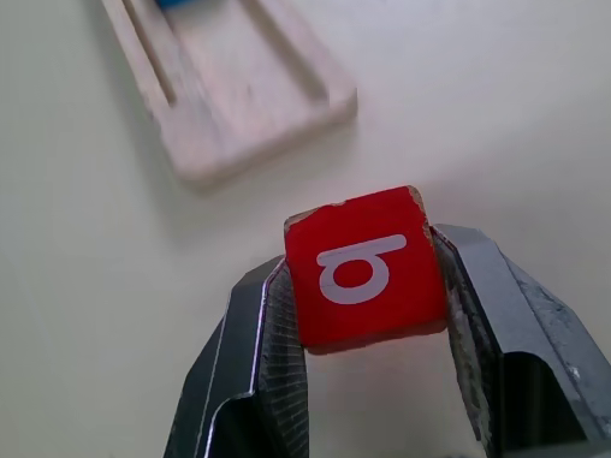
In terms of distance to the camera, which is greater: the surface at <179, 45> or the red tile @ <363, 267>?
=> The surface at <179, 45>, by depth.
Check if the surface at <359, 149> is closer to camera than the surface at <266, 322>. Answer yes or no.
=> no
Roughly how far is the surface at <247, 432> from the red tile @ <363, 267> in the actual scene (centimeters)?
=> Somewhere around 4.3 cm.
How far is the surface at <334, 108> from where the picture was taken (centimeters)?
=> I'd estimate 14.5 cm.
